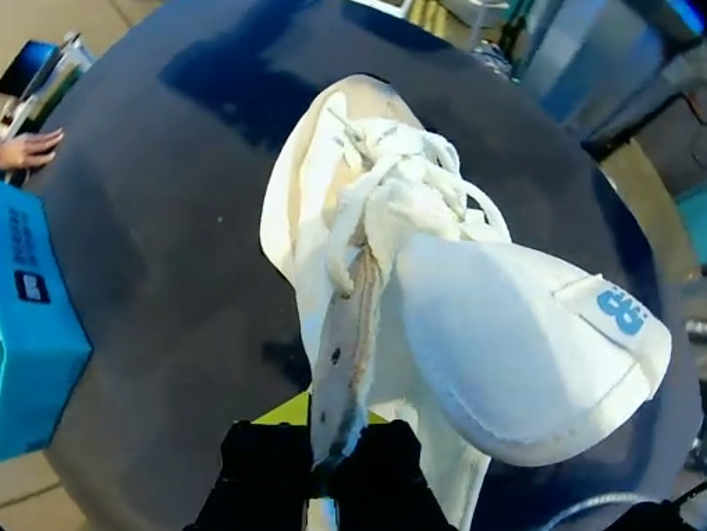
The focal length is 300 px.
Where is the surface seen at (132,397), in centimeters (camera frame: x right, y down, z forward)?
(-25.2, 15.2, 24.4)

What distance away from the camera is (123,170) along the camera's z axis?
0.984ft

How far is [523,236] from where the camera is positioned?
0.270 metres

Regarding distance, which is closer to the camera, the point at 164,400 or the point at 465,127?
the point at 164,400

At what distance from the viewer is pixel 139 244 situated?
27.8 centimetres

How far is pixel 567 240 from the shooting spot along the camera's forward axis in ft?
0.879

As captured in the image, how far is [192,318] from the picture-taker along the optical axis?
261mm

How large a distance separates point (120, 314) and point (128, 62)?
1.726ft

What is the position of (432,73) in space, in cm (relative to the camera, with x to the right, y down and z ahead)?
(10.7, -24.6, 31.0)

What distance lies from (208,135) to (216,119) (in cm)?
2.6

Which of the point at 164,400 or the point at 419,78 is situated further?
the point at 419,78

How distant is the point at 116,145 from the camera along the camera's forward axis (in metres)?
0.311

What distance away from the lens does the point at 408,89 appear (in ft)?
0.998

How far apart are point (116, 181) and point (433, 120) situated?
0.418 m

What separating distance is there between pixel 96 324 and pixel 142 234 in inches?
5.34

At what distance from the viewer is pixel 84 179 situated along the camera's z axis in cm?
30.4

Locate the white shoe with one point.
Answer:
[493, 343]
